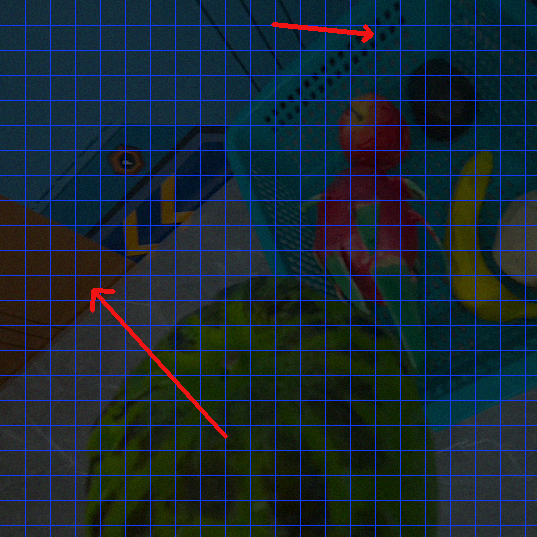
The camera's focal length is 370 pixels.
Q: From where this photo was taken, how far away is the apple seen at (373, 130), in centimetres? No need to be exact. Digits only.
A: 36
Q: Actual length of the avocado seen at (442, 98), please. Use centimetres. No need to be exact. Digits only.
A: 8
